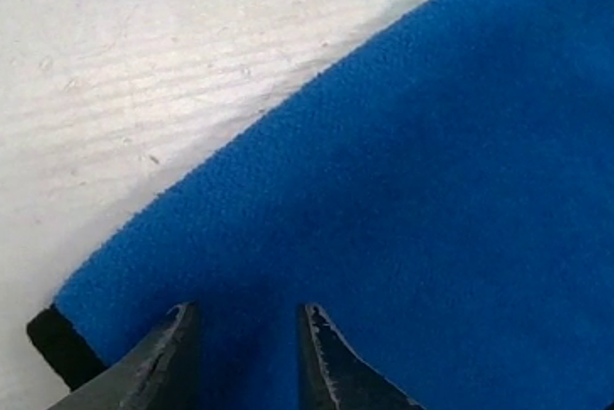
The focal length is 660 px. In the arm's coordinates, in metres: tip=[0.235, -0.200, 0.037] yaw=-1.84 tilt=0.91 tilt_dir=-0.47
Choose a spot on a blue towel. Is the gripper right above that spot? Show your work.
Blue towel: pixel (557, 166)
Going straight down, the gripper lands at: (232, 305)
Gap right in the picture ≈ 0.100 m
Gap up in the picture ≈ 0.039 m
Picture right, in the arm's axes = (cos(yaw), sin(yaw)) = (cos(-1.84), sin(-1.84)) = (-0.266, -0.964)
Picture up, in the arm's axes = (-sin(yaw), cos(yaw)) = (0.964, -0.266)
Move = gap right × picture right + gap up × picture up = 0.100 × (-0.266, -0.964) + 0.039 × (0.964, -0.266) = (0.011, -0.107) m
New position = tip + move = (0.235, -0.200) + (0.011, -0.107) = (0.246, -0.307) m
Length of the move = √(0.011² + (-0.107)²) = 0.108 m
Lined up (within 0.02 m)? 0.108 ≥ 0.02, so no
